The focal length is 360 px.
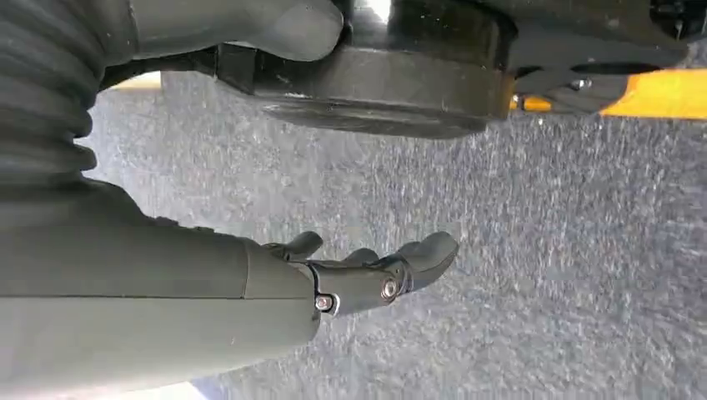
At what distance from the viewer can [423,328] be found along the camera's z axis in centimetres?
69.0

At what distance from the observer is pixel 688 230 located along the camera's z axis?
432 millimetres

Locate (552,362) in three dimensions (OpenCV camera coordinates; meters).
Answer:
(0.308, 0.248, 0.557)

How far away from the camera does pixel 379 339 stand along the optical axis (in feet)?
2.50

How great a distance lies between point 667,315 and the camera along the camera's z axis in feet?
1.50

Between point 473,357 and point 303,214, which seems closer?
point 473,357

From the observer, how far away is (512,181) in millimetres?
547

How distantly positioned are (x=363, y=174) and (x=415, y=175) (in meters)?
0.12

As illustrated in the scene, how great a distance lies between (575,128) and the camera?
48.3cm

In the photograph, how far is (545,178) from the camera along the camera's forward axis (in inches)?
20.40

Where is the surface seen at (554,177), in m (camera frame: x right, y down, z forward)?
(0.284, -0.035, 0.511)

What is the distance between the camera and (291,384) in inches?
38.43

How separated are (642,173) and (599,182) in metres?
0.05

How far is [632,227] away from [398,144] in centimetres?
36.7

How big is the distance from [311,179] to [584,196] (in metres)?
0.52

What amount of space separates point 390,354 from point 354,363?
0.359 feet

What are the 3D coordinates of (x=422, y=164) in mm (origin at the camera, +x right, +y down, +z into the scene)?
(119, -67, 634)

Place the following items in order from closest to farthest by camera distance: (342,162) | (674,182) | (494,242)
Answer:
(674,182)
(494,242)
(342,162)

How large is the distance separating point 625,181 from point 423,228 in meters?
0.30

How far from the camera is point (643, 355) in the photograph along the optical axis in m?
0.48

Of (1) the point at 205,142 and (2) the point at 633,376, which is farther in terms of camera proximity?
(1) the point at 205,142

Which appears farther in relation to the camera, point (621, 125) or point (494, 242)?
point (494, 242)

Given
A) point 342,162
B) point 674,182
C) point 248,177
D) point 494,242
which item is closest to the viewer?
point 674,182
